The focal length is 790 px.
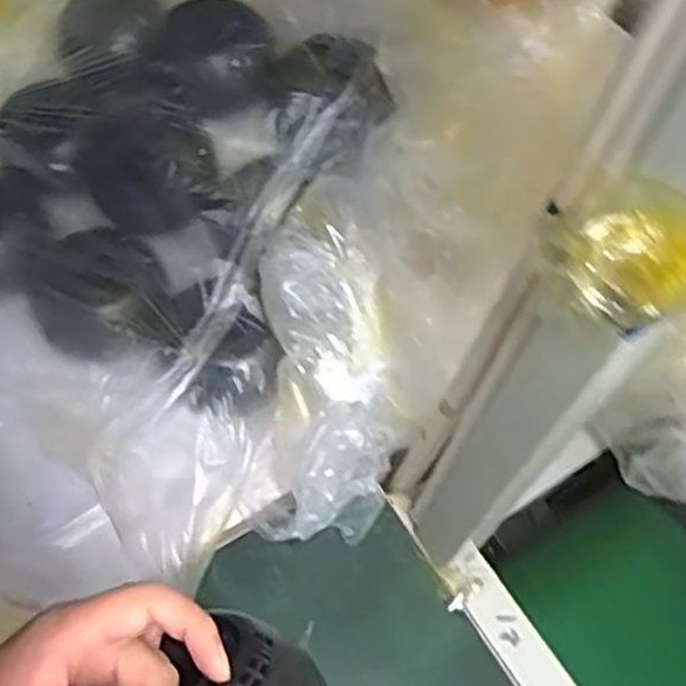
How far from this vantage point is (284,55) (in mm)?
751

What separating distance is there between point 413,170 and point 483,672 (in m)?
0.446

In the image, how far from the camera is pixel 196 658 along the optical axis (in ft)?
1.030

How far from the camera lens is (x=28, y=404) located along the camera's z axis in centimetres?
71.7

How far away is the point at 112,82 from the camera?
0.774 metres

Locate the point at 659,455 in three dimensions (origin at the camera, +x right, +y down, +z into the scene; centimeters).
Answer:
(30.6, 10.5, 81.5)

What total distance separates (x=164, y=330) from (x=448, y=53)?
36.9 centimetres

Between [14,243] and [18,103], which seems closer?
[14,243]

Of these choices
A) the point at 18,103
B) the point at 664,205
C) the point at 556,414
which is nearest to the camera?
the point at 664,205

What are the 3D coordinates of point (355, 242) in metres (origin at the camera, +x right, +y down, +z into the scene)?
(0.008, -0.085, 0.645)

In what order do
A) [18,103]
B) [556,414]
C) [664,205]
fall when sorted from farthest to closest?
1. [18,103]
2. [556,414]
3. [664,205]

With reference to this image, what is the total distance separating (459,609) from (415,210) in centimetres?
35.2

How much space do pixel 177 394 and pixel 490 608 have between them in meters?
0.325

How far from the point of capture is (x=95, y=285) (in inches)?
27.61

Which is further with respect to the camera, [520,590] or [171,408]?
[520,590]

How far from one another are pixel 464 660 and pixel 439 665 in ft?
0.068

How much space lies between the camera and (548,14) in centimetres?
80.7

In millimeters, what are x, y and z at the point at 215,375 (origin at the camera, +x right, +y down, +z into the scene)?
(-112, 26, 679)

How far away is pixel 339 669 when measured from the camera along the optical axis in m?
0.677

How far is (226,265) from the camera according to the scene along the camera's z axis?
0.706m

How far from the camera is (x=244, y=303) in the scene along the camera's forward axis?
71.0 centimetres

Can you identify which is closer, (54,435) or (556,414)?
(556,414)

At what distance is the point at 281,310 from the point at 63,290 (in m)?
0.216
